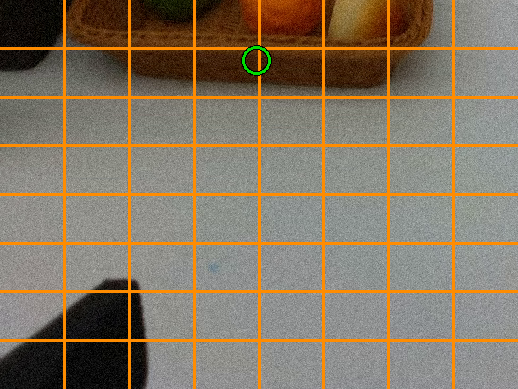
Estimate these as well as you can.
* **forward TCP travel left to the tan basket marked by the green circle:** 405 millimetres
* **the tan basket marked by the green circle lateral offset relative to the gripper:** left by 69 millimetres
